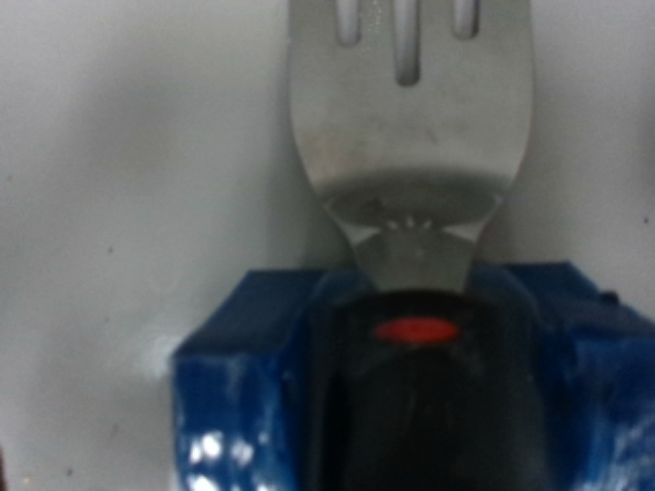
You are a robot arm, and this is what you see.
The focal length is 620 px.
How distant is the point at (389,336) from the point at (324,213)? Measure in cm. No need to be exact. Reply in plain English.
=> Measured point to point, the point at (324,213) and the point at (389,336) are 4 cm apart.
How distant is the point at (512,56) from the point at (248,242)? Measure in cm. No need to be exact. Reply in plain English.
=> Measured point to point, the point at (248,242) and the point at (512,56) are 6 cm apart.
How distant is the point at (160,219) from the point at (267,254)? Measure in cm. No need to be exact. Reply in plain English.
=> Measured point to point, the point at (267,254) and the point at (160,219) are 2 cm apart.
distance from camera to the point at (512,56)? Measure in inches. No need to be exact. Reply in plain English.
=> The distance between the lens and the point at (512,56) is 4 in.
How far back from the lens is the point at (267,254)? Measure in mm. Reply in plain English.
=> The point at (267,254) is at a depth of 110 mm.
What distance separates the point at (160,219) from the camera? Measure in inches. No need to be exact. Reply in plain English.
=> Seen from the camera, the point at (160,219) lies at a depth of 4 in.
